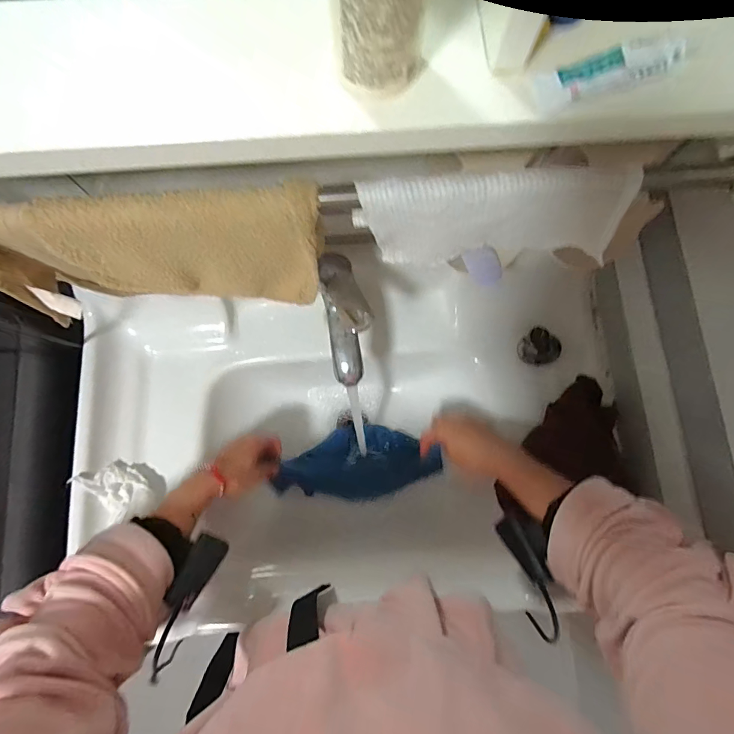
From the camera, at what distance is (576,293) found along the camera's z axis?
0.551 metres

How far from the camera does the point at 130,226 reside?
29.2cm

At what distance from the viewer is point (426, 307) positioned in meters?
0.609

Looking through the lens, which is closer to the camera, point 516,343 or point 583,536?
point 583,536

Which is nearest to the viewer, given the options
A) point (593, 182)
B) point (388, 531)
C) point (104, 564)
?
point (593, 182)

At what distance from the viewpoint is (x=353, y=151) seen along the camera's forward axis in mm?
229

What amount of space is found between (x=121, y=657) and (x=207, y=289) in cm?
34.6

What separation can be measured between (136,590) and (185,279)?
0.947 ft

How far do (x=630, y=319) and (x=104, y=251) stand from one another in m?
0.563

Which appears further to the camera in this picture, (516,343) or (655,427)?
(516,343)

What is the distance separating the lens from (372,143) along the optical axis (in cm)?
22.4

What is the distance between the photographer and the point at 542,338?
0.550m

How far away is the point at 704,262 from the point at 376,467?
0.496 m

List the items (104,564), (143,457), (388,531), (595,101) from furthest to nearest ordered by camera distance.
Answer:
1. (388,531)
2. (143,457)
3. (104,564)
4. (595,101)

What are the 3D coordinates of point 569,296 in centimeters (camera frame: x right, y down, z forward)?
(28.2, -9.9, 55.5)

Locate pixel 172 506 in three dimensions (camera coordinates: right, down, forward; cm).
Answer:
(-20.9, 15.0, 42.8)

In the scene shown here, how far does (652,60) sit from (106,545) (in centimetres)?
55.0

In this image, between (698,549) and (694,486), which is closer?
(698,549)

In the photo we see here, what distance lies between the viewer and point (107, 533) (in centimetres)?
39.1

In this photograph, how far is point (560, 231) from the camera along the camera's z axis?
32.9cm

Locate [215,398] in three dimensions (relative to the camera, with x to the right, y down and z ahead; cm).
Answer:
(-22.8, 4.8, 60.0)

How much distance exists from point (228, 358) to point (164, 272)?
0.249 metres

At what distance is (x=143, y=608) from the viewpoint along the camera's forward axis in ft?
1.180
